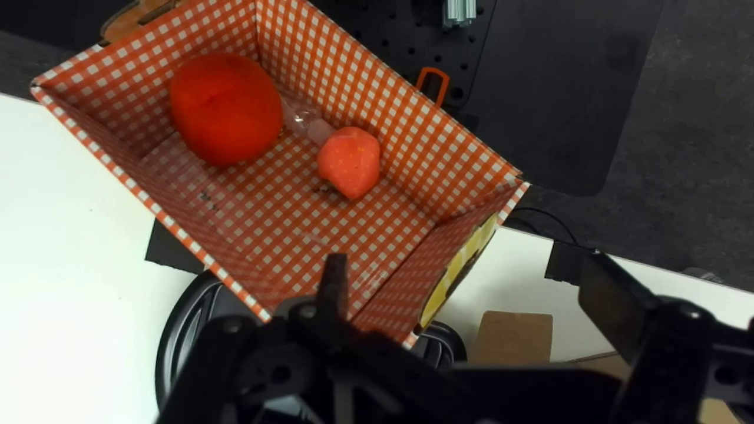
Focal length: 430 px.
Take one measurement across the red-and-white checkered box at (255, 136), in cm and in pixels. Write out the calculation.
Actual size ~ 24.8 cm
Opposite edges: (129, 35), (447, 290)
Size in pixels = sqrt((447 - 129)**2 + (290 - 35)**2) = 408 px
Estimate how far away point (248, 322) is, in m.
0.111
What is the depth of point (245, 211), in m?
0.343
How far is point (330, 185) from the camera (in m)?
0.360
